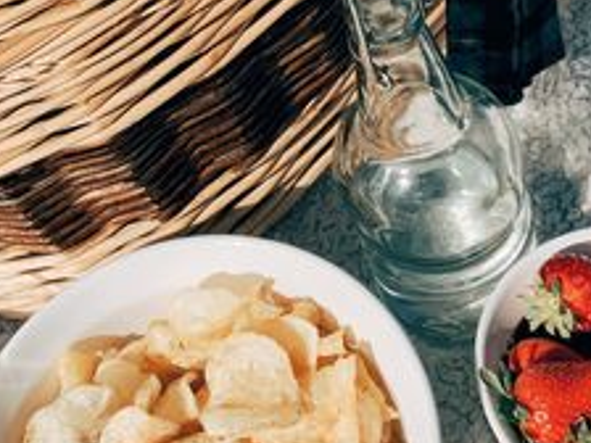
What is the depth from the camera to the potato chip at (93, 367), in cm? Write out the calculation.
Opposite edges: (58, 371), (129, 371)
Actual span across the view ≈ 4.3 cm
Apparent span = 129 − 58 = 71 px
Focal length ≈ 1500 px
Distance = focal length × actual span / apparent span = 1500 × 4.3 / 71 = 90.8 cm
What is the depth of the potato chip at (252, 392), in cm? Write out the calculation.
Opposite edges: (252, 332), (252, 439)
Actual span across the view ≈ 6.2 cm
Apparent span = 439 − 332 = 107 px
Distance = focal length × actual span / apparent span = 1500 × 6.2 / 107 = 86.9 cm
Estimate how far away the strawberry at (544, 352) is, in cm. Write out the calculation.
Opposite edges: (508, 367), (574, 350)
Actual span across the view ≈ 4.1 cm
Apparent span = √((574 − 508)² + (367 − 350)²) = 68 px
Distance = focal length × actual span / apparent span = 1500 × 4.1 / 68 = 90.4 cm
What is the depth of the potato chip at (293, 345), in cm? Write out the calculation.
Opposite edges: (267, 317), (315, 370)
Actual span across the view ≈ 4.2 cm
Apparent span = √((315 − 267)² + (370 − 317)²) = 72 px
Distance = focal length × actual span / apparent span = 1500 × 4.2 / 72 = 87.5 cm
